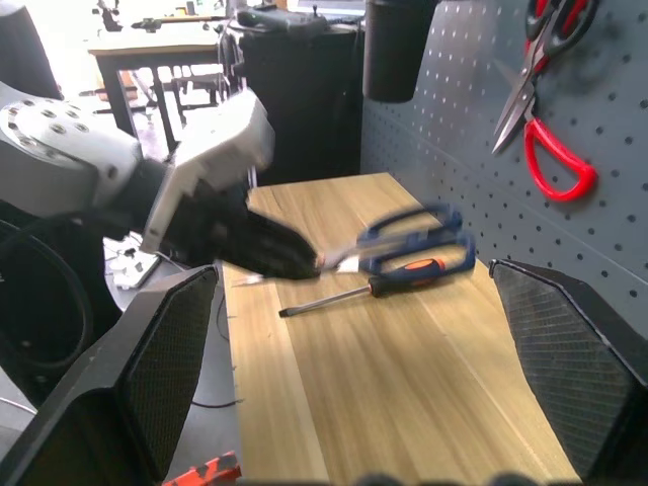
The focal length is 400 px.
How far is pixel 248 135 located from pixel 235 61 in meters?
0.594

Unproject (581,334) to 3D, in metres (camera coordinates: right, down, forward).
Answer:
(0.047, 0.016, 0.070)

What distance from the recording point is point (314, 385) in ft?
1.038

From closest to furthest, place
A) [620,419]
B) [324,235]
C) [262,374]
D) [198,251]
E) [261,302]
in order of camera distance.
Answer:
1. [620,419]
2. [198,251]
3. [262,374]
4. [261,302]
5. [324,235]

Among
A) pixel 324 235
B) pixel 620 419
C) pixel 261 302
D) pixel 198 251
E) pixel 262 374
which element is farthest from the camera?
pixel 324 235

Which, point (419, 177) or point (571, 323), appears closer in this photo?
point (571, 323)

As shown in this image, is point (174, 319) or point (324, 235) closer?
point (174, 319)

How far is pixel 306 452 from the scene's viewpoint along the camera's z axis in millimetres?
270

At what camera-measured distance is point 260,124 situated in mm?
203

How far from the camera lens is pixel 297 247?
0.267 meters

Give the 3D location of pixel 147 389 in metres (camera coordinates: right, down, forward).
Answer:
(-0.029, 0.025, 0.067)

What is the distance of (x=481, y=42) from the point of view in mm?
392

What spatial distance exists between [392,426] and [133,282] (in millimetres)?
1344

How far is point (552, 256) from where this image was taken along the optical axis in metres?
0.348

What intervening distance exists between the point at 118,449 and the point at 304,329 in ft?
1.010

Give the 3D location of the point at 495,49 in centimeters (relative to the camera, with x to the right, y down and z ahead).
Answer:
(16.7, -18.4, 37.3)

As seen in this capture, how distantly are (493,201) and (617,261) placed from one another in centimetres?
14.4

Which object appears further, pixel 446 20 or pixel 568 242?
pixel 446 20

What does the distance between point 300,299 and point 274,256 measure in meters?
0.156

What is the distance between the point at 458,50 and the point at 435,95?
6.8cm

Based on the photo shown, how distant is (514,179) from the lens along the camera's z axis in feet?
1.247

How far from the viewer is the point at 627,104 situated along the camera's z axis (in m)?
0.262

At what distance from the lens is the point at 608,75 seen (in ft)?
0.889
